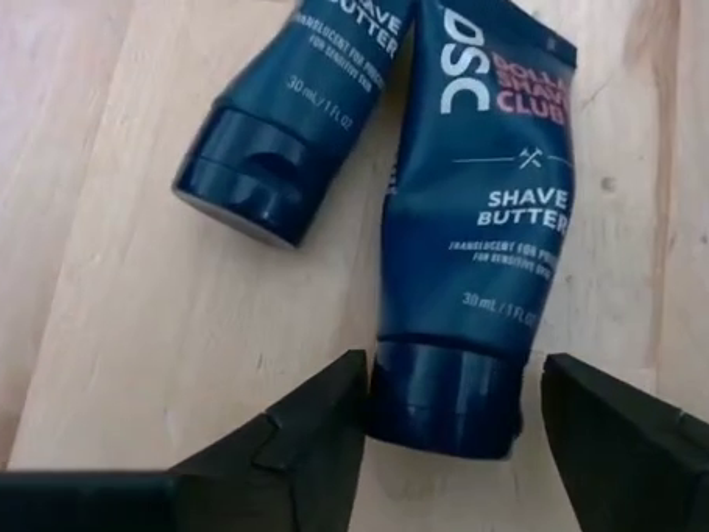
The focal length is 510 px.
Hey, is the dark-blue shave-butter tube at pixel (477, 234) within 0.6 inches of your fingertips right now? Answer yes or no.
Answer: no
